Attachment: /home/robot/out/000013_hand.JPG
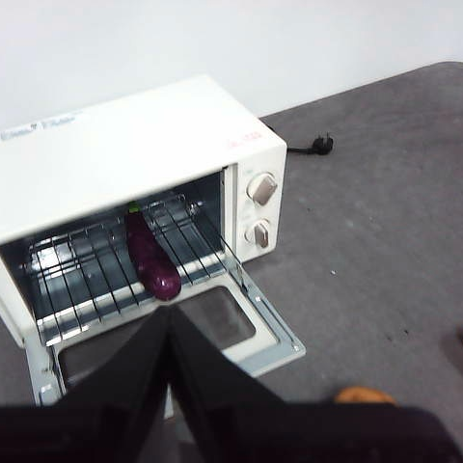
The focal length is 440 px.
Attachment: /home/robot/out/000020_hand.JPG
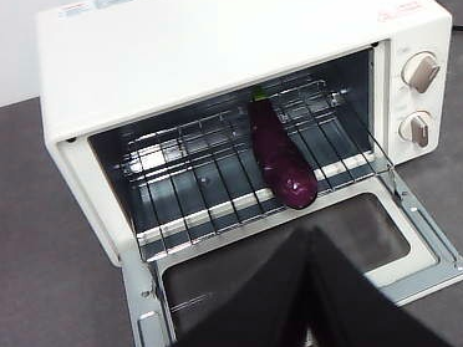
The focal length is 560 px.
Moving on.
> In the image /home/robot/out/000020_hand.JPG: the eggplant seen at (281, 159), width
4.0 centimeters
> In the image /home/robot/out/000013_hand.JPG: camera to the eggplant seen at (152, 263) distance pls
49.6 centimeters
